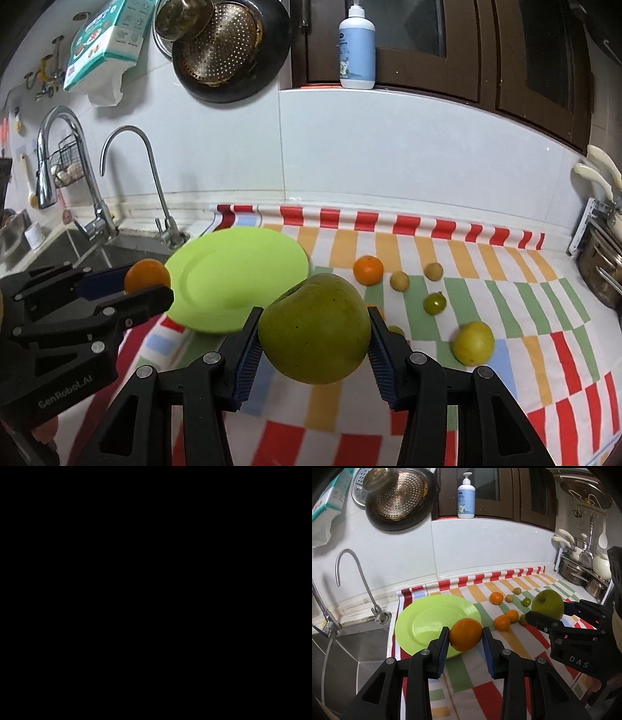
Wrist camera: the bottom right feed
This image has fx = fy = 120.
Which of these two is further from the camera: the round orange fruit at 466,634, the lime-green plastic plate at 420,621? The lime-green plastic plate is the more distant one.
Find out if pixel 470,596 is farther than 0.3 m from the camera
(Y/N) Y
